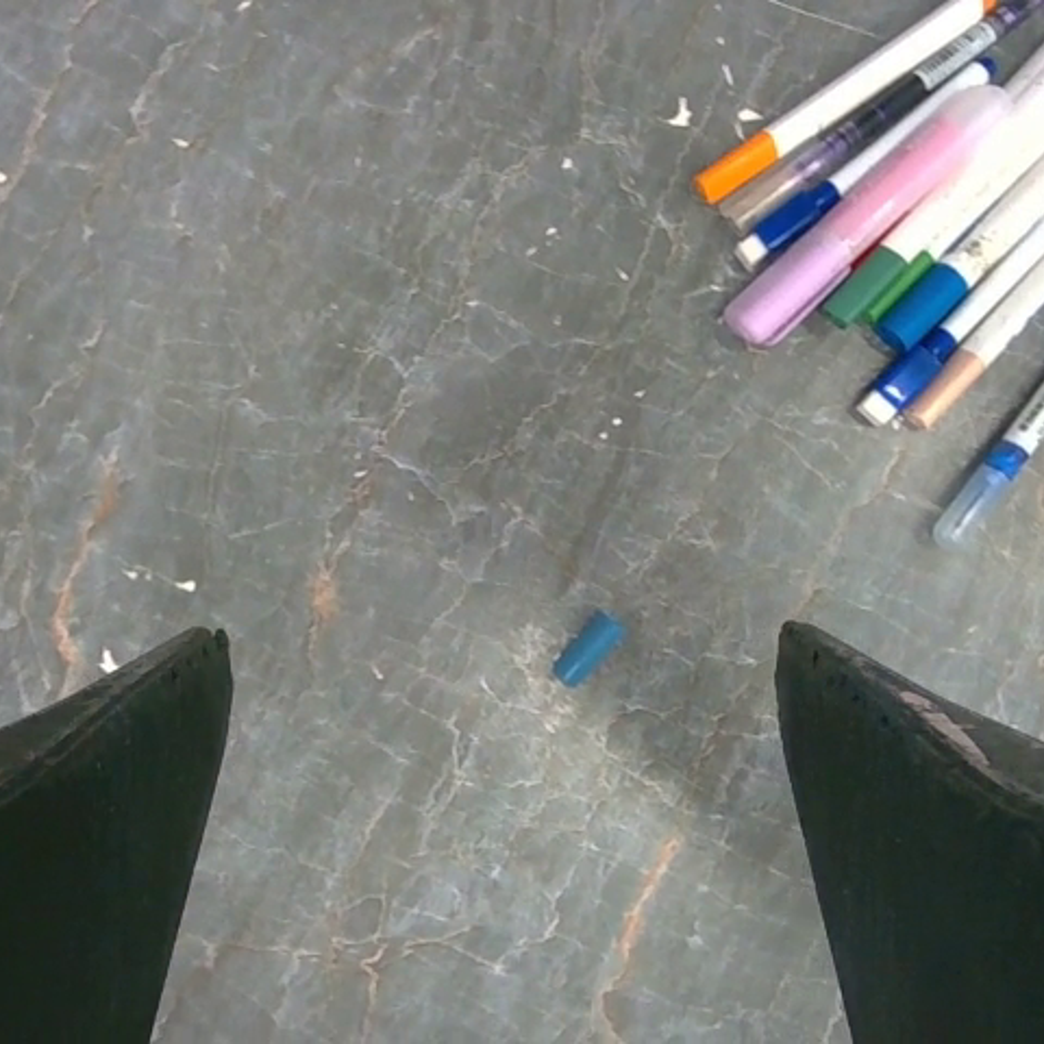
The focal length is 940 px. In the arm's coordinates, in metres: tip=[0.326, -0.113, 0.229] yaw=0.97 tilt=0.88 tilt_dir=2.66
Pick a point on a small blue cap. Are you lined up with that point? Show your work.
Small blue cap: pixel (601, 631)
Spot straight below the gripper: (585, 568)
Gap right in the image ≈ 0.006 m
Gap up in the image ≈ -0.023 m
Image right, in the arm's axes = (cos(yaw), sin(yaw)) = (cos(0.97), sin(0.97)) = (0.565, 0.825)
Image up, in the arm's axes = (-sin(yaw), cos(yaw)) = (-0.825, 0.565)
Move = gap right × image right + gap up × image up = 0.006 × (0.565, 0.825) + (-0.023) × (-0.825, 0.565) = (0.022, -0.008) m
New position = tip + move = (0.326, -0.113) + (0.022, -0.008) = (0.348, -0.121) m
Length of the move = √(0.022² + (-0.008)²) = 0.023 m
Lined up (within 0.02 m)? 0.023 ≥ 0.02, so no
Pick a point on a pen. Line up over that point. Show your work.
Pen: pixel (986, 488)
Spot straight below the gripper: (585, 568)
Gap right in the image ≈ 0.144 m
Gap up in the image ≈ 0.030 m
Image right, in the arm's axes = (cos(yaw), sin(yaw)) = (cos(0.97), sin(0.97)) = (0.565, 0.825)
Image up, in the arm's axes = (-sin(yaw), cos(yaw)) = (-0.825, 0.565)
Move = gap right × image right + gap up × image up = 0.144 × (0.565, 0.825) + 0.030 × (-0.825, 0.565) = (0.057, 0.136) m
New position = tip + move = (0.326, -0.113) + (0.057, 0.136) = (0.383, 0.023) m
Length of the move = √(0.057² + 0.136²) = 0.147 m
Lined up to begin with (within 0.02 m)? 0.147 ≥ 0.02, so no
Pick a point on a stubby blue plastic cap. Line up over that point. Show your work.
Stubby blue plastic cap: pixel (934, 299)
Spot straight below the gripper: (585, 568)
Gap right in the image ≈ 0.125 m
Gap up in the image ≈ 0.097 m
Image right, in the arm's axes = (cos(yaw), sin(yaw)) = (cos(0.97), sin(0.97)) = (0.565, 0.825)
Image up, in the arm's axes = (-sin(yaw), cos(yaw)) = (-0.825, 0.565)
Move = gap right × image right + gap up × image up = 0.125 × (0.565, 0.825) + 0.097 × (-0.825, 0.565) = (-0.009, 0.158) m
New position = tip + move = (0.326, -0.113) + (-0.009, 0.158) = (0.317, 0.045) m
Length of the move = √((-0.009)² + 0.158²) = 0.158 m
Lined up to begin with (within 0.02 m)? 0.158 ≥ 0.02, so no
